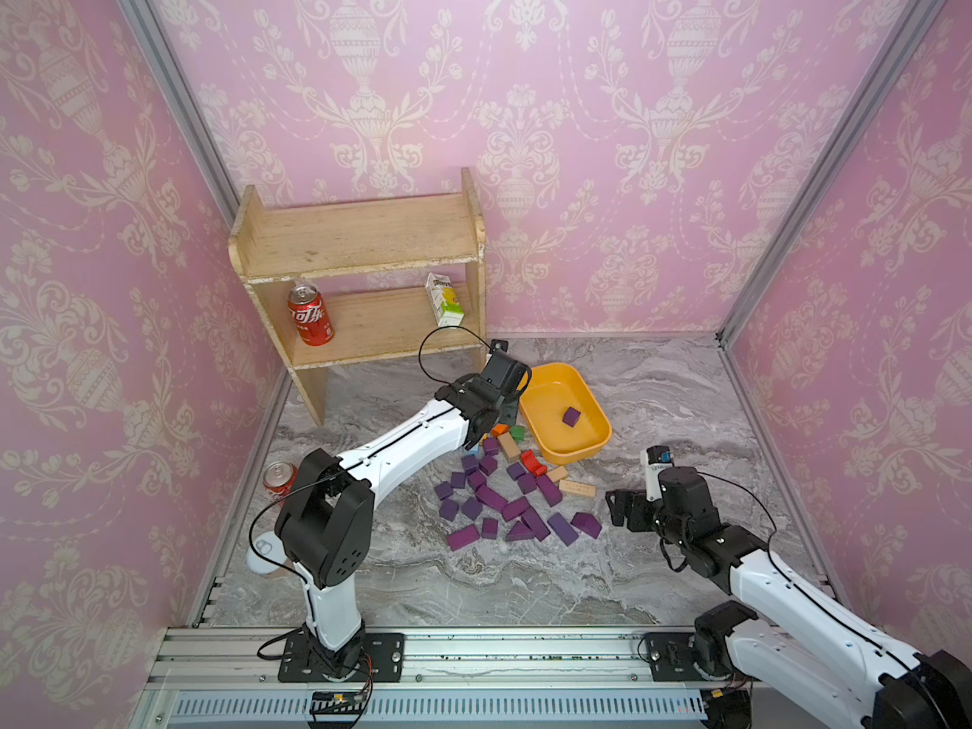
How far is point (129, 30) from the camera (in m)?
0.698
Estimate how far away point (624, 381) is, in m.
1.137
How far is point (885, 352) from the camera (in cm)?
78.2
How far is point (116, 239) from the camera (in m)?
0.681
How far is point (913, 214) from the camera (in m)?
0.729
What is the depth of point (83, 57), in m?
0.624
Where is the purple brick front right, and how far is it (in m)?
(566, 533), 0.887 m
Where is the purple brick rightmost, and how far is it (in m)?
(587, 523), 0.880 m
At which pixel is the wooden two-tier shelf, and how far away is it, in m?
(337, 284), 1.145 m
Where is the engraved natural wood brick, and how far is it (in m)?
(565, 486), 0.941 m
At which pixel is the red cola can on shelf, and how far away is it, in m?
(308, 310), 0.839 m
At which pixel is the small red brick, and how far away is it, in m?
(528, 458), 0.981 m
